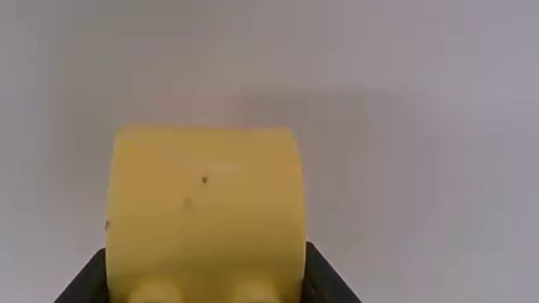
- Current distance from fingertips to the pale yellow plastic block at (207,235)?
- 0.022 m
